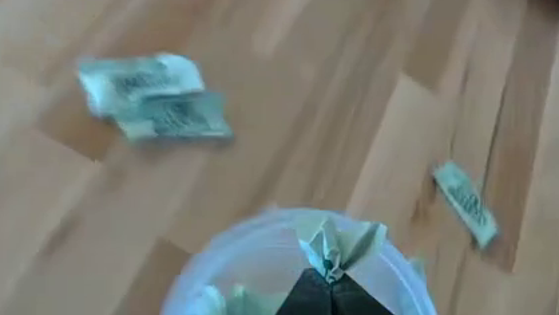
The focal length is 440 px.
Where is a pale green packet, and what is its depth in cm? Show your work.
Location: (462, 193)
Opposite edges: (442, 166), (492, 238)
Size in the image = sqrt((492 - 442)^2 + (238 - 166)^2) = 88 px
Actual size: about 6.1 cm
Distance = focal length * actual size / size in the image = 440 * 6.1 / 88 = 30.5 cm
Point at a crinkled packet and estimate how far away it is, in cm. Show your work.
Location: (129, 81)
Opposite edges: (84, 89), (203, 79)
Size in the image = sqrt((203 - 84)^2 + (89 - 79)^2) = 119 px
Actual size: about 6.5 cm
Distance = focal length * actual size / size in the image = 440 * 6.5 / 119 = 24.0 cm
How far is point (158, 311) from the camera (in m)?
0.213
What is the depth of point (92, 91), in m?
0.228
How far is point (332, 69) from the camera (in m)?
0.297
